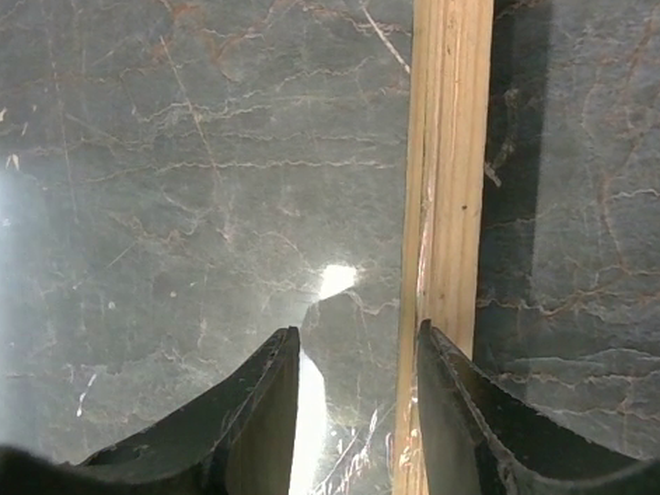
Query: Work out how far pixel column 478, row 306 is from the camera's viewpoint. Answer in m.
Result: 0.167 metres
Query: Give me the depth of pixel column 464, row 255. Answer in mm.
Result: 151 millimetres
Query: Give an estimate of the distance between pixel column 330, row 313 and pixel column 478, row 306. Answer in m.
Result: 0.051 metres
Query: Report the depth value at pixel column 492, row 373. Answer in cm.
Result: 16.6 centimetres
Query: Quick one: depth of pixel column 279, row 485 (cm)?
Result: 11.0 centimetres
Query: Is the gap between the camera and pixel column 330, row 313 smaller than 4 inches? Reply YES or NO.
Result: NO
